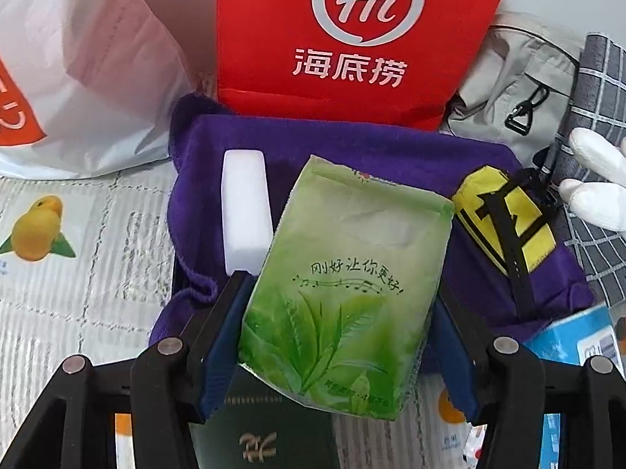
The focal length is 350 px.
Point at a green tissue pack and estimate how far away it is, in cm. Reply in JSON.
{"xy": [337, 313], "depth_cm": 9.4}
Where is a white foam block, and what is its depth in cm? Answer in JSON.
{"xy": [247, 224], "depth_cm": 21.3}
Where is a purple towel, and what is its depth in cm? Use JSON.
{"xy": [428, 161], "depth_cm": 34.7}
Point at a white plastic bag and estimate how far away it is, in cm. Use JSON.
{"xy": [59, 72], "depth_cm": 14.4}
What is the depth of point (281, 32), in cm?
24.7
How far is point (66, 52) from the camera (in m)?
0.139
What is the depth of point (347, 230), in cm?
10.6
